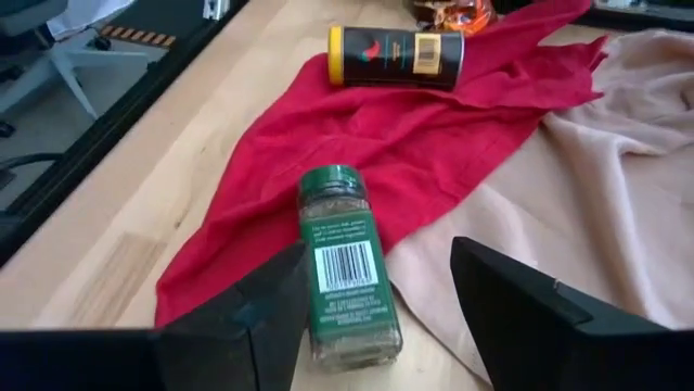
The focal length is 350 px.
Query: Is the surface at <615, 246> more remote from the camera than the green-capped jar at <346, 269>?
Result: Yes.
Query: The surface at <478, 151> closer than the surface at <542, 352>?
Result: No.
Query: Give me the range from the camera to the surface at <616, 169>.
Result: Roughly 22.8 centimeters.
